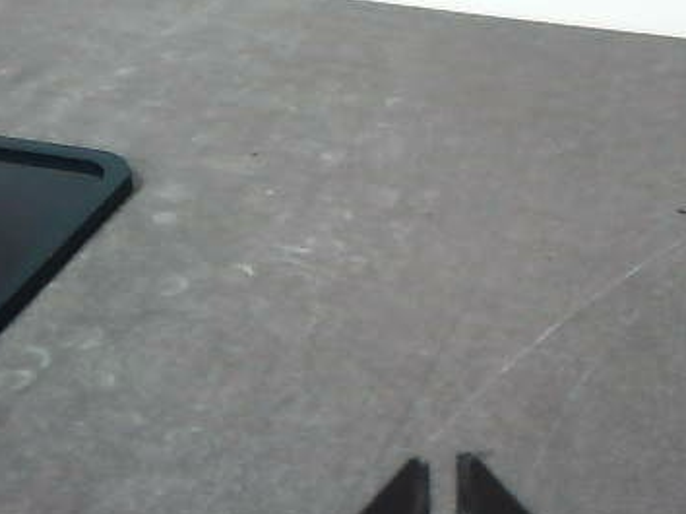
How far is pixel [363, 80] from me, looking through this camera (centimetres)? About 56.9 centimetres.
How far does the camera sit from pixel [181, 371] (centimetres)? I'd say 32.5 centimetres.
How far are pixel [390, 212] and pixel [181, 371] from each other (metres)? The distance is about 0.144 metres.
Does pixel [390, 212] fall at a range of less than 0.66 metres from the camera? yes
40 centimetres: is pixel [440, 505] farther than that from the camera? no
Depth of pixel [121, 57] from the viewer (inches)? About 23.1 inches.
